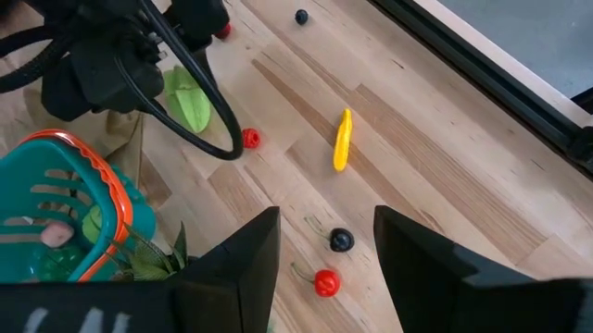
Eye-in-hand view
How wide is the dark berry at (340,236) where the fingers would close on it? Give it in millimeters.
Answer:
23mm
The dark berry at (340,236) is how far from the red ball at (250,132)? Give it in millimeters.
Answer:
146mm
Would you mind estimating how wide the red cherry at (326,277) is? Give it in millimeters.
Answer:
25mm
